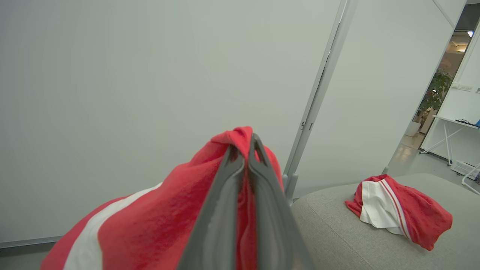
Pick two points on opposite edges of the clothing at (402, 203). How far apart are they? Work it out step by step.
Actual size ≈ 12.1 cm
Opposite edges: (389, 231), (411, 187)
Size in the image = sqrt((411 - 389)^2 + (231 - 187)^2) = 49 px
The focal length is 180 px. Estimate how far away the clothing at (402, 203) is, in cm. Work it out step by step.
Distance = focal length * actual size / size in the image = 180 * 12.1 / 49 = 44.4 cm
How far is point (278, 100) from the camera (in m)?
0.669
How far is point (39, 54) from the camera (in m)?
0.342
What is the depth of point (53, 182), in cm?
44.3
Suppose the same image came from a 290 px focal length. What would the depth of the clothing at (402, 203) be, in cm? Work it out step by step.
Distance = focal length * actual size / size in the image = 290 * 12.1 / 49 = 71.6 cm
